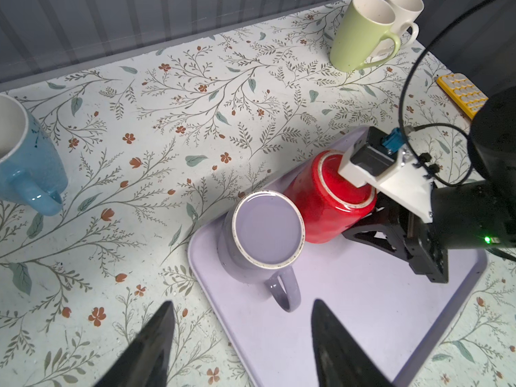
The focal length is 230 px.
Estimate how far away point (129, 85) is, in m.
0.372
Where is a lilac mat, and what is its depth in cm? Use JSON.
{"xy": [357, 314], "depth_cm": 28.8}
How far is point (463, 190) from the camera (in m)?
0.206
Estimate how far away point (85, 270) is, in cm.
26.0
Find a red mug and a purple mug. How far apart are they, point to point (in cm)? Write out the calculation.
Red mug: pixel (326, 204), depth: about 23.8 cm
Purple mug: pixel (265, 232), depth: about 22.3 cm
Difference in the image plane: about 6.9 cm
Depth difference = 23.8 - 22.3 = 1.5 cm
Total distance = sqrt(difference in the image plane^2 + depth difference^2) = sqrt(6.9^2 + 1.5^2) = 7.1 cm
